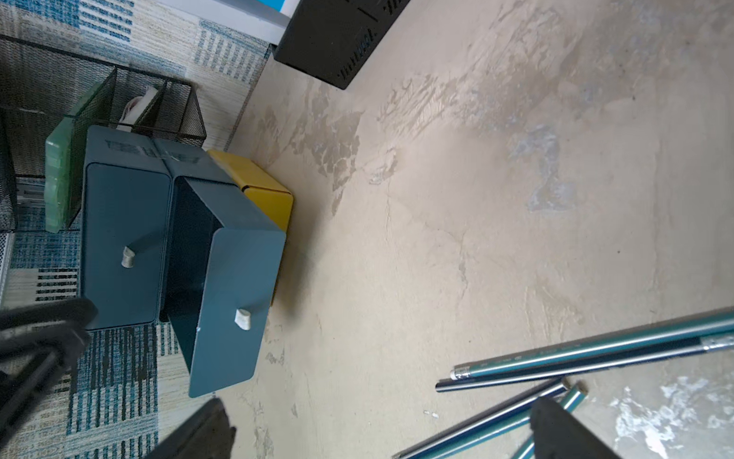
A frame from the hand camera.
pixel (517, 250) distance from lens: 9 in.
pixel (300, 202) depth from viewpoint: 18 in.
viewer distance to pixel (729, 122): 6 in.
